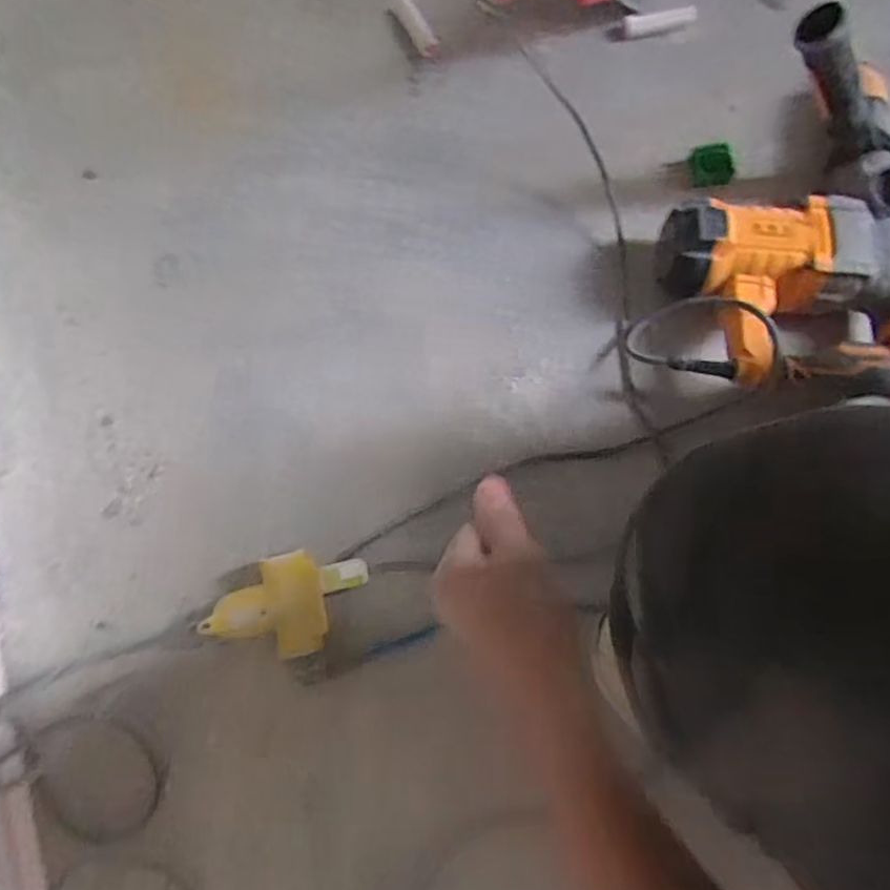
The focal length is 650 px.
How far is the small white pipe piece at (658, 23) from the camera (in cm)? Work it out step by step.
Opposite edges: (609, 30), (697, 18)
Actual size ≈ 9.8 cm
Size in pixels = √((697 - 609)² + (30 - 18)²) = 89 px
Distance from the camera = focal length · actual size / size in pixels = 650 · 9.8 / 89 = 71.6 cm
